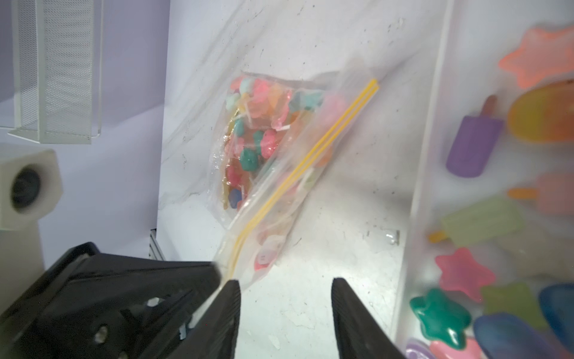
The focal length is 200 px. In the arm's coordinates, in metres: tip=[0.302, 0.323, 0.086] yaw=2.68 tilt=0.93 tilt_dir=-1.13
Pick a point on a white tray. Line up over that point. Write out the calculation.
White tray: at (485, 25)
Going straight down, the gripper lands at: (354, 257)
Error right in the picture: about 0.070 m
Error up in the picture: about 0.115 m
Picture right, in the arm's axes = (cos(yaw), sin(yaw)) = (cos(2.68), sin(2.68)) = (-0.895, 0.445)
Picture up, in the arm's axes = (-sin(yaw), cos(yaw)) = (-0.445, -0.895)
Move = error right * picture right + error up * picture up = 0.070 * (-0.895, 0.445) + 0.115 * (-0.445, -0.895) = (-0.114, -0.072) m
New position = tip + move = (0.302, 0.323) + (-0.114, -0.072) = (0.188, 0.251) m
Distance to move = sqrt((-0.114)^2 + (-0.072)^2) = 0.135 m
Lined up to begin with (within 0.02 m)? 0.135 >= 0.02, so no
